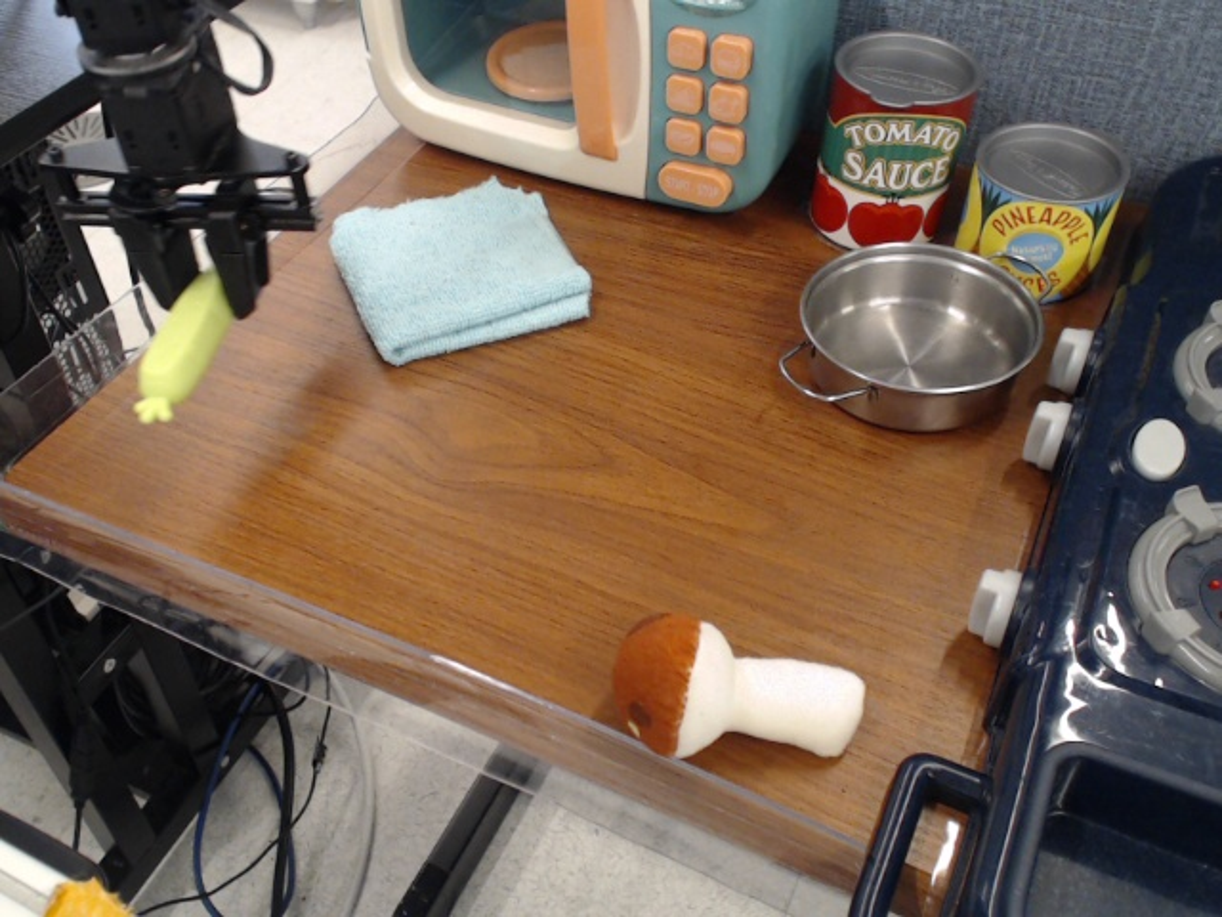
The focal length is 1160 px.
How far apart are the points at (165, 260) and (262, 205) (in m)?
0.050
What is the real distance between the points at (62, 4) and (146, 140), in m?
0.051
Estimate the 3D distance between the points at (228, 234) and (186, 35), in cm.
7.3
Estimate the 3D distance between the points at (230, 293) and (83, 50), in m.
0.103
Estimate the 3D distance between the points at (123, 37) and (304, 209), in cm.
8.6
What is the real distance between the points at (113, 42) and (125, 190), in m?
0.065
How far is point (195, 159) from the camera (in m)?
0.433
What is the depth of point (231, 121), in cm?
46.2
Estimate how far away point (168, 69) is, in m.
0.405
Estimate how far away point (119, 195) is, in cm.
45.2
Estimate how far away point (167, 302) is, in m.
0.478
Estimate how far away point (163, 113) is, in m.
0.418
